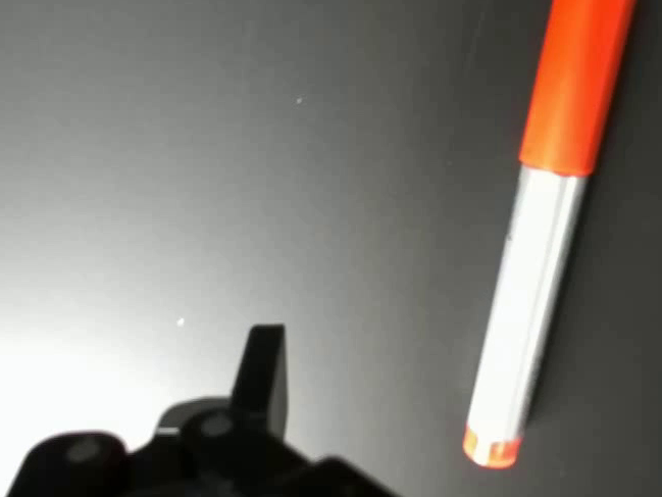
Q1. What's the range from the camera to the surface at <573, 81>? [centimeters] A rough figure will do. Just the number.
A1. 18

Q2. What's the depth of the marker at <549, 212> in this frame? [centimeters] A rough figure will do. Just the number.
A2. 19

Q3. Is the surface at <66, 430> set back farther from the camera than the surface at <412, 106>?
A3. yep

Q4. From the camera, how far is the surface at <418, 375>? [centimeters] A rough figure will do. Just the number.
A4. 23

